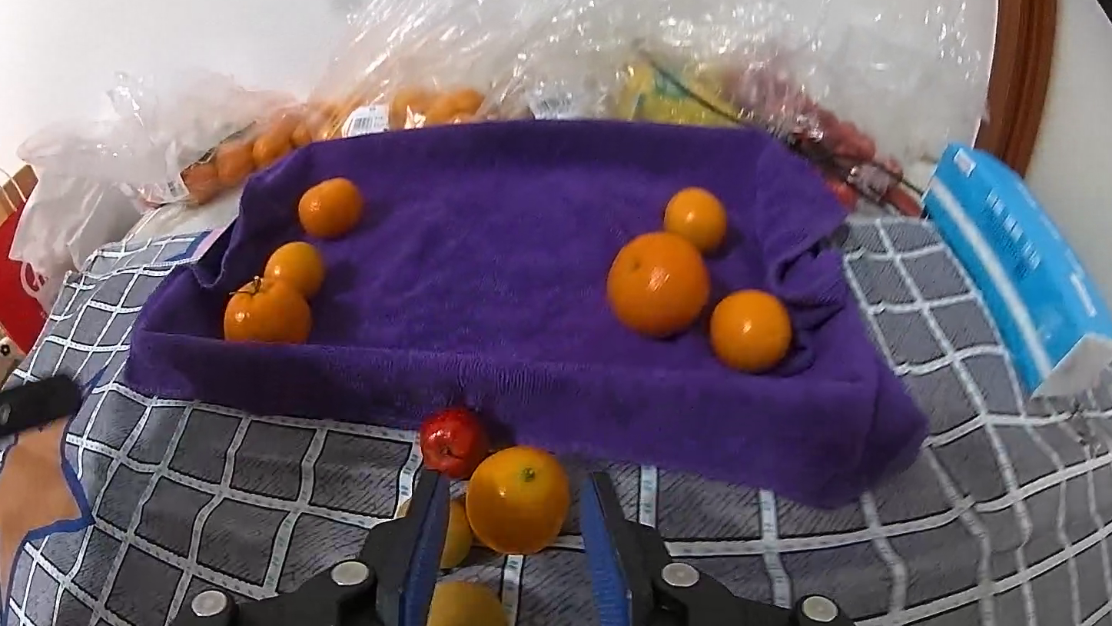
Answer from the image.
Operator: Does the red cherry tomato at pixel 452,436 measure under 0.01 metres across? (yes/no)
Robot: No.
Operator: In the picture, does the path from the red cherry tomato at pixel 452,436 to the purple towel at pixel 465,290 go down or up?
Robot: Up.
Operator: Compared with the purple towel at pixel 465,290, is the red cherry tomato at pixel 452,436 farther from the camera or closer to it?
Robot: Closer.
